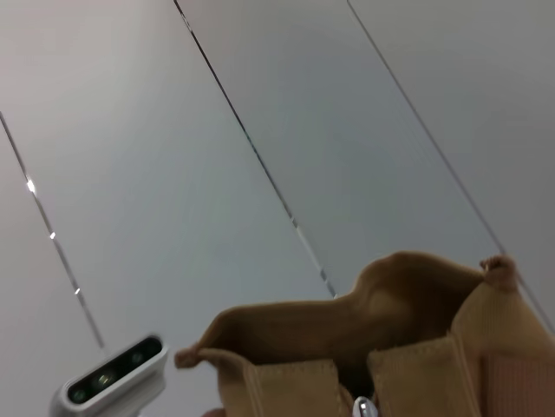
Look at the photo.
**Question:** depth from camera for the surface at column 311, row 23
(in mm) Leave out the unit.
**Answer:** 841

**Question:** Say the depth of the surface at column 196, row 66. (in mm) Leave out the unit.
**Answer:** 910

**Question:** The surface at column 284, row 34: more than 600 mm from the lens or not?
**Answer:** yes

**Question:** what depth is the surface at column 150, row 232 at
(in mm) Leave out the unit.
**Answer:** 783

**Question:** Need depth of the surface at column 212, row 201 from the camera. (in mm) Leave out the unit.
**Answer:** 823

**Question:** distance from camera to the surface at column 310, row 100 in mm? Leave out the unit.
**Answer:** 851

